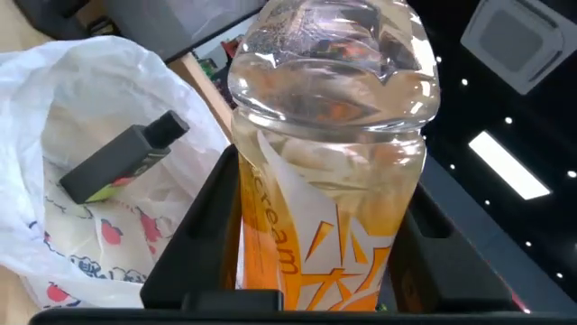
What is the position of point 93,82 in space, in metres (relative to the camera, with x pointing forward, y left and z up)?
(0.312, 0.207, 0.087)

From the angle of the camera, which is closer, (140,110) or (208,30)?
(140,110)

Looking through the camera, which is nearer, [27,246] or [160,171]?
[27,246]

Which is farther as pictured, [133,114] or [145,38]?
[145,38]

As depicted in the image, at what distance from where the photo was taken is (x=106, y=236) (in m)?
0.28

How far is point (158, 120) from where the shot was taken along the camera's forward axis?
294 millimetres

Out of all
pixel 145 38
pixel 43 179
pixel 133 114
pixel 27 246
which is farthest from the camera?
pixel 145 38

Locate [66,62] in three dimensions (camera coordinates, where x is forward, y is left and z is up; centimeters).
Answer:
(27.8, 21.0, 9.6)

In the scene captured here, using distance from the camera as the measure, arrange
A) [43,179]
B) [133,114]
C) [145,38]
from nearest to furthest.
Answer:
[43,179]
[133,114]
[145,38]

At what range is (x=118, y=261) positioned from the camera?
278 millimetres

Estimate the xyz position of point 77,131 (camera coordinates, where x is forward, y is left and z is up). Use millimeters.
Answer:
(324, 231, 36)

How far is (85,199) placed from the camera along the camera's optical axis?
0.915 feet

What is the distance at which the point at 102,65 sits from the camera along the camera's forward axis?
0.31 metres

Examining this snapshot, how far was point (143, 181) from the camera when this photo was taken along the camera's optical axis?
1.240ft

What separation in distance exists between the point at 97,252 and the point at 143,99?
0.17m

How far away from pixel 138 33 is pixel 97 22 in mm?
278

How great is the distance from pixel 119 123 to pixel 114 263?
16.0cm

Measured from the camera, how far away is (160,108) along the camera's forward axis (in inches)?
13.90

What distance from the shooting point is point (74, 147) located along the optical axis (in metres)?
0.31

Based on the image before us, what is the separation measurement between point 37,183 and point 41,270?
92mm

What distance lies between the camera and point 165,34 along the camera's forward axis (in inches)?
20.11

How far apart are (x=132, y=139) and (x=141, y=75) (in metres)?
0.10

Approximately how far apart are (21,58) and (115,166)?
4.34 inches
